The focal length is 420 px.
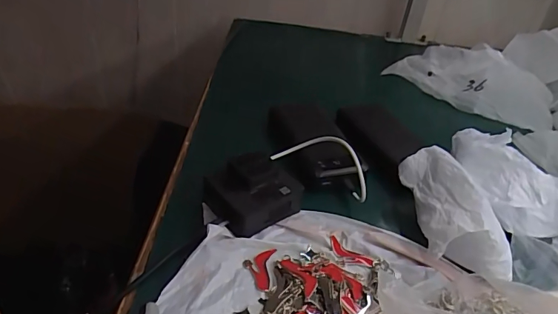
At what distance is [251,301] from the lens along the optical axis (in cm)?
34.6

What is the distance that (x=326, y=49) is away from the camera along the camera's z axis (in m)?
0.96

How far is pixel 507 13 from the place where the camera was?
1.06 meters

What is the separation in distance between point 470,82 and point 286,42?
0.41 m

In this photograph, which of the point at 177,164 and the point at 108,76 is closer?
the point at 177,164

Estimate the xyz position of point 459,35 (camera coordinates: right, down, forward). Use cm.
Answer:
(44.5, -30.0, 104.6)

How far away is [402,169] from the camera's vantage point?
45.4 centimetres

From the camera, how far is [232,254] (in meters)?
0.38

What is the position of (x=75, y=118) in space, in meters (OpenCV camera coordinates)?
(-0.417, -0.080, 0.871)

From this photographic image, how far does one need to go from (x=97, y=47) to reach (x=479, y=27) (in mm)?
972

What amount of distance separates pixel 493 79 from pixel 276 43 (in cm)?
45.6

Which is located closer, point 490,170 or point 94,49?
point 490,170

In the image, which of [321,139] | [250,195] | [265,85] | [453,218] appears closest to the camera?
[453,218]

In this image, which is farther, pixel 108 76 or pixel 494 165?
pixel 108 76

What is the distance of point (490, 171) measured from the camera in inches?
17.42

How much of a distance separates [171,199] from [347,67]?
0.69 metres

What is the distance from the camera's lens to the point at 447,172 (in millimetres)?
419

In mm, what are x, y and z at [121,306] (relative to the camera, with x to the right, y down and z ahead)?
(-123, 117, 333)

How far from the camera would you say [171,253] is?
0.37 meters

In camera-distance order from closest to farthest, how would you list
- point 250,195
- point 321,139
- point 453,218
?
point 453,218
point 250,195
point 321,139

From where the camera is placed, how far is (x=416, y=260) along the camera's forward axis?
15.40 inches

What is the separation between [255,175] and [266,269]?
0.09 meters

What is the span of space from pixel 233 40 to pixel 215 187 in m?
0.67
